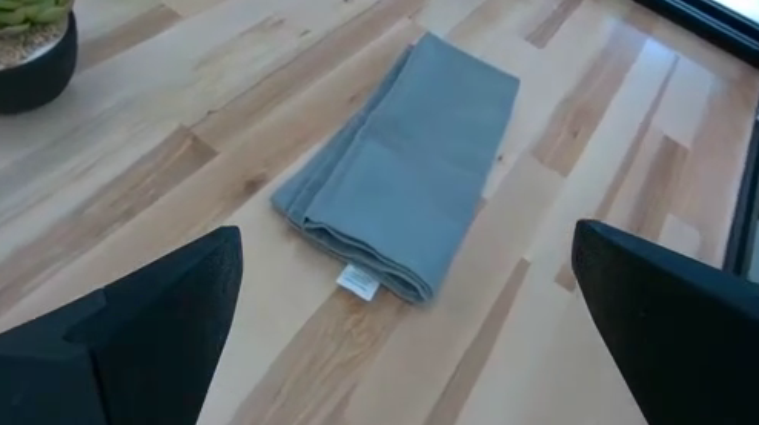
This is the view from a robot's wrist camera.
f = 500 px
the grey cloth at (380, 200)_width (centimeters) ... 12.2
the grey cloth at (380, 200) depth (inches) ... 13.9
